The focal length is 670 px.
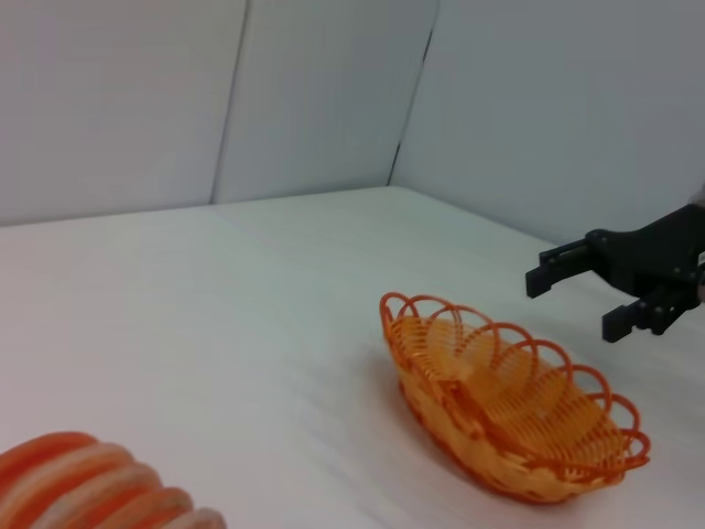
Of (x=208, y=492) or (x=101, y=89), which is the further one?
(x=101, y=89)

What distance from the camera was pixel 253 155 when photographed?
0.68 meters

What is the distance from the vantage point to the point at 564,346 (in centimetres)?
53.4

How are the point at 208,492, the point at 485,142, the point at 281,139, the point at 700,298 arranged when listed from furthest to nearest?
1. the point at 485,142
2. the point at 281,139
3. the point at 700,298
4. the point at 208,492

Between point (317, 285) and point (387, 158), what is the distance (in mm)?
450

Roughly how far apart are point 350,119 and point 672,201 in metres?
0.39

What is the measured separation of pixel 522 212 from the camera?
88.1cm

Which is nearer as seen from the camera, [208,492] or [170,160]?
[208,492]

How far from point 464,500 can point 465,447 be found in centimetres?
2.4

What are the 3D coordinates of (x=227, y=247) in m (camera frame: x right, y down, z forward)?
(-0.097, -0.017, 0.553)

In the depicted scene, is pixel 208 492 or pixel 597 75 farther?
pixel 597 75

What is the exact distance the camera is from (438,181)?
3.078ft

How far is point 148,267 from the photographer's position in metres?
0.48

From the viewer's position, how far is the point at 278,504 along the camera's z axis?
284 mm

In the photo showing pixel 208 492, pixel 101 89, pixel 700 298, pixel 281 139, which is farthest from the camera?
pixel 281 139

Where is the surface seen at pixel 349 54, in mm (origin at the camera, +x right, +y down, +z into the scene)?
(5, -241, 761)

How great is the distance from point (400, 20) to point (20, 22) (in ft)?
1.66

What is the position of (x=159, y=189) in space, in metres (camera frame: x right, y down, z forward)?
(-0.163, -0.069, 0.590)

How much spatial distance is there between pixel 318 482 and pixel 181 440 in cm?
6.5

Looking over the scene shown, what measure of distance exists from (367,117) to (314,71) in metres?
0.15

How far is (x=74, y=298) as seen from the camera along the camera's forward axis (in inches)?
16.09

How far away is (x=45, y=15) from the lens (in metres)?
0.45

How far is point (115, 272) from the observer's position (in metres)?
0.45
